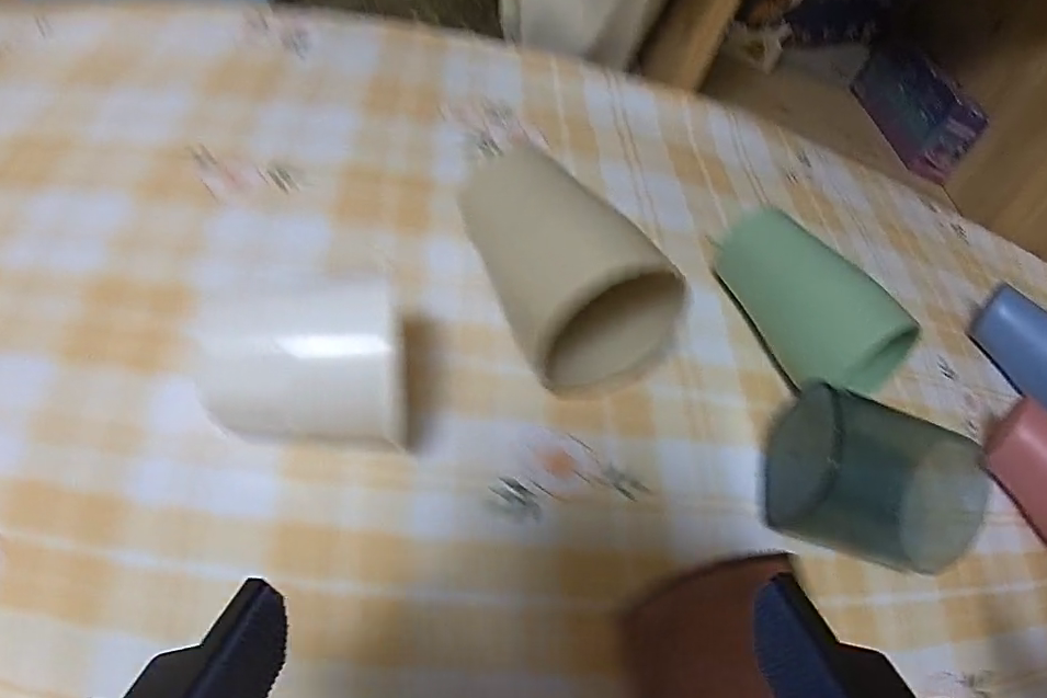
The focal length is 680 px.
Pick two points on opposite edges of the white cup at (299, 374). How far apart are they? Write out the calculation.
Actual size ≈ 5.4 cm
Edges: (299, 283), (299, 439)
Size in the image = 439 - 283 = 156 px
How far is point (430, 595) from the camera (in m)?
0.228
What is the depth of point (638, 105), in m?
0.481
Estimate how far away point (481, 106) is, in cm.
42.0
